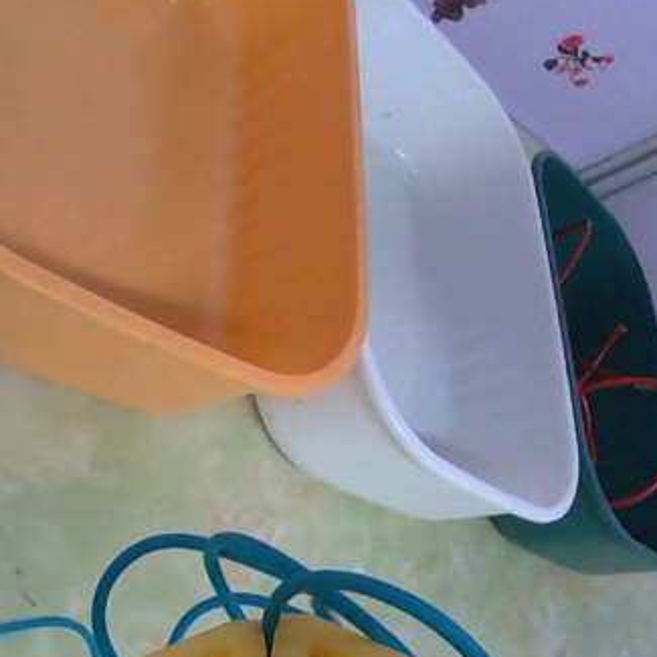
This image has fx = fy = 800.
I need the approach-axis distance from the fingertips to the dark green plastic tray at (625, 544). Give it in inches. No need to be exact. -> 9 in.
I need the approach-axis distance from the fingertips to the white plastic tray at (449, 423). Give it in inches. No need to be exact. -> 11 in.
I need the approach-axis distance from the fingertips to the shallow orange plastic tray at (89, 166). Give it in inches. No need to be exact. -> 8 in.
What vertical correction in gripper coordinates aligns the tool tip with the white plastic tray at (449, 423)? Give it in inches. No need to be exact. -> Down 6 in.
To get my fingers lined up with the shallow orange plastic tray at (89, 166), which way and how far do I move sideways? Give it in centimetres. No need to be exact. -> Left 6 cm.
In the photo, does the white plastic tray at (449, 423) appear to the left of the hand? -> No.
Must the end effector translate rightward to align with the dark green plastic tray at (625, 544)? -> Yes.
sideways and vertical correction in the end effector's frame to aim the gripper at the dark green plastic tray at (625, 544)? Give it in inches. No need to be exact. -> Right 7 in, down 7 in.
